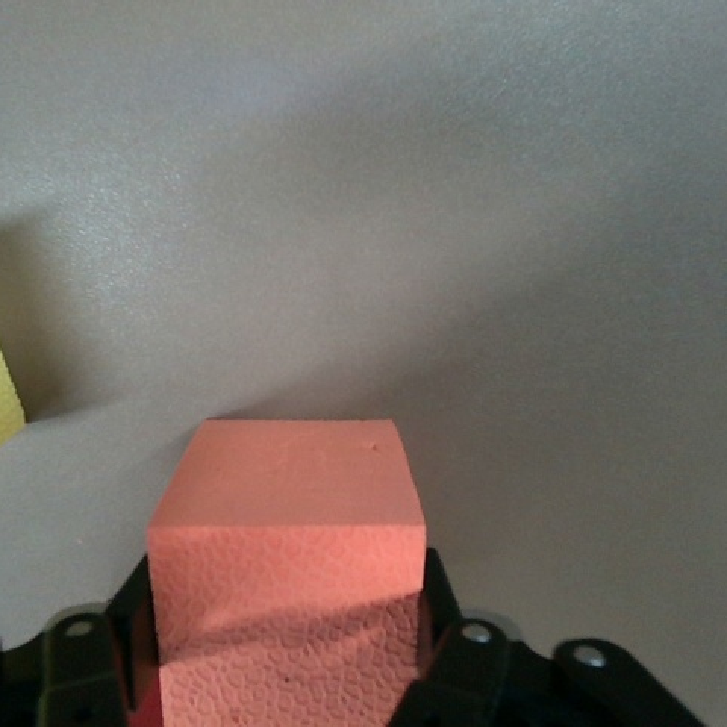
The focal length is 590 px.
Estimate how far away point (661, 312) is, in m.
0.175
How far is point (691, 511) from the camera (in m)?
0.195
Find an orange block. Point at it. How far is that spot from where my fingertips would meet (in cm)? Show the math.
Where the fingertips would meet: pixel (293, 592), depth: about 16.4 cm
Orange block: pixel (287, 533), depth: about 12.4 cm
Forward = object depth - fingertip depth = 12.4 - 16.4 = -4.0 cm
Right of the fingertips: about 0.1 cm
Down from the fingertips: about -2.8 cm
Straight-line distance = sqrt(forward^2 + right^2 + down^2) = sqrt((-4.0)^2 + 0.1^2 + (-2.8)^2) = 4.9 cm
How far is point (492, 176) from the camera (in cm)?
16.3
